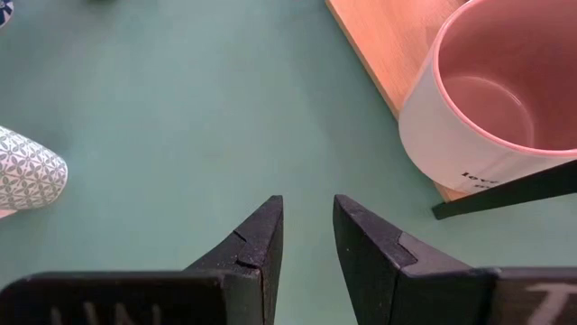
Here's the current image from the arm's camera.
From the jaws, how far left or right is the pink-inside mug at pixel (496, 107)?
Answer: Right by 14.4 centimetres
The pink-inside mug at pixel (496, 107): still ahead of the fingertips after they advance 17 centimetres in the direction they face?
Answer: No
